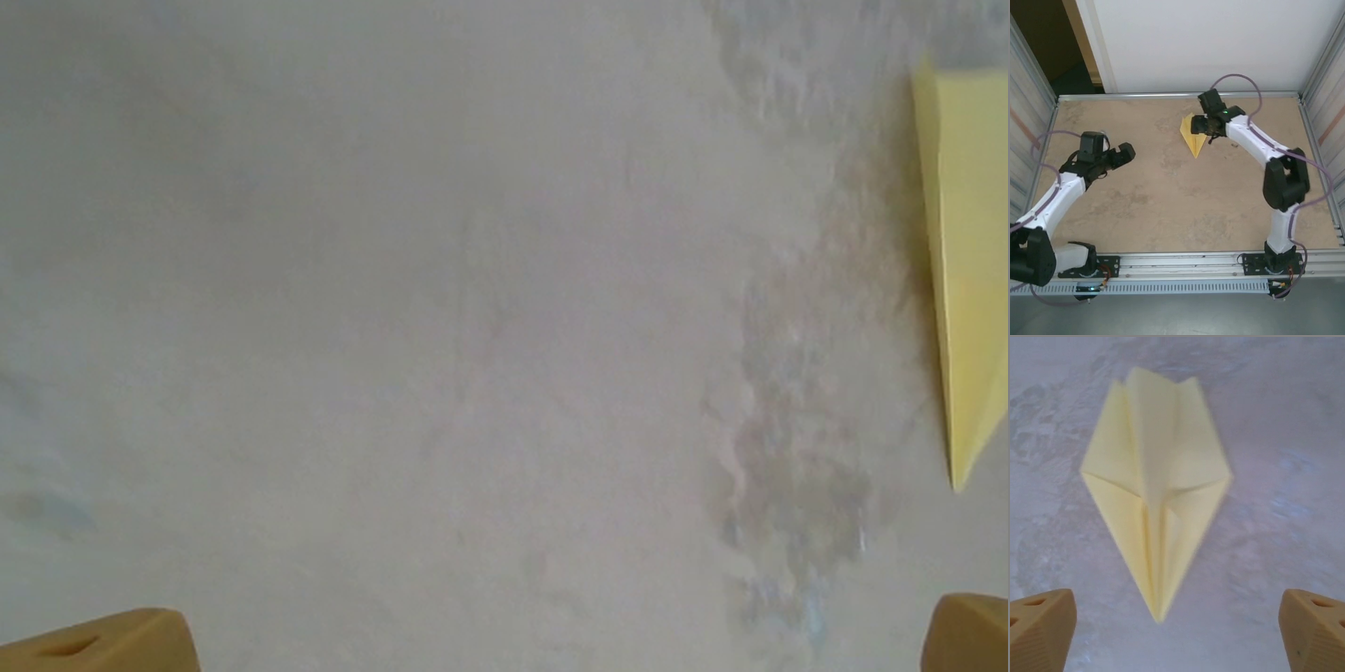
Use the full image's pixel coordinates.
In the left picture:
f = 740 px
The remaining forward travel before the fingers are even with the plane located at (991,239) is 26.0 centimeters.
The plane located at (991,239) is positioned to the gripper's right.
